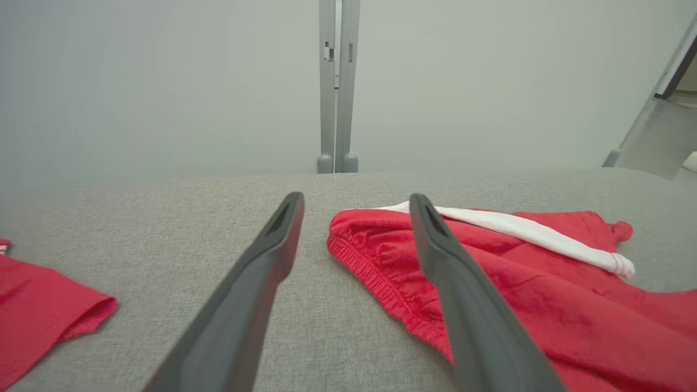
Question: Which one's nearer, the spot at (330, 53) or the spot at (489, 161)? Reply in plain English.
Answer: Of the spot at (330, 53) and the spot at (489, 161), the shallower in depth is the spot at (330, 53).

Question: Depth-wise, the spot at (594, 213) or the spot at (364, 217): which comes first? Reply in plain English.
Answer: In the comparison between the spot at (594, 213) and the spot at (364, 217), the closer to the camera is the spot at (364, 217).

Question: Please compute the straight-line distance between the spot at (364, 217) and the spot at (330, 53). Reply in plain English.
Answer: The direct distance between the spot at (364, 217) and the spot at (330, 53) works out to 47.1 cm.

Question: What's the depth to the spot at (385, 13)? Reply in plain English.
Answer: Seen from the camera, the spot at (385, 13) lies at a depth of 54.5 cm.

